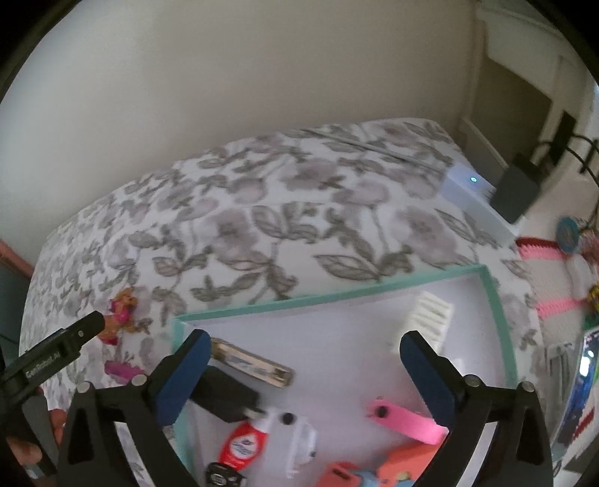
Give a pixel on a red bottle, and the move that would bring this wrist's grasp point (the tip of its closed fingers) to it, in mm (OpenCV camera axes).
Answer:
[240, 448], offset (-51, 109, 5)

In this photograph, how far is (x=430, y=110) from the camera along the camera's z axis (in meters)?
0.328

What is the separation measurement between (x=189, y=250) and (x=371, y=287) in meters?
0.213

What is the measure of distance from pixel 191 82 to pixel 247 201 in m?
0.268

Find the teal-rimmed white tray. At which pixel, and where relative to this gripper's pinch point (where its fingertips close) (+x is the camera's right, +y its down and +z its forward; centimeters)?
(337, 294), offset (2.5, -1.4, 4.6)

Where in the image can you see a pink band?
(408, 422)

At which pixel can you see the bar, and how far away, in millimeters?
(121, 368), 192 millimeters

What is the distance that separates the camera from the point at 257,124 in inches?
14.30

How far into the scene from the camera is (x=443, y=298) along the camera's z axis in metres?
0.182

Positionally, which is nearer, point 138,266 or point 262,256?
point 262,256

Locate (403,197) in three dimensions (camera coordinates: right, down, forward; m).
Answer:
(0.115, -0.077, 0.243)

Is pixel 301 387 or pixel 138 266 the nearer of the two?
pixel 301 387

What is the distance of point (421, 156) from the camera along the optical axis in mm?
271

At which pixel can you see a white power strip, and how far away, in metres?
(475, 202), 0.201 metres

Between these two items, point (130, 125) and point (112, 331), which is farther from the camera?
point (130, 125)

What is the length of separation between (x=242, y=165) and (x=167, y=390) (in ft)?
1.050

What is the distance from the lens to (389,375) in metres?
0.164

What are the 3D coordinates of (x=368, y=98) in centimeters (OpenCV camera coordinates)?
(11.6, -29.7, 32.3)

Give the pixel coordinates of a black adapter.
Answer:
[516, 193]

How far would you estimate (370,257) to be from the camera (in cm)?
21.8

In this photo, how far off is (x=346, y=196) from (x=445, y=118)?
33.8 cm

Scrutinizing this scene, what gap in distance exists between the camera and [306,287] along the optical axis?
0.215 m

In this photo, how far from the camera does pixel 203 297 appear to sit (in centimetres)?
22.6
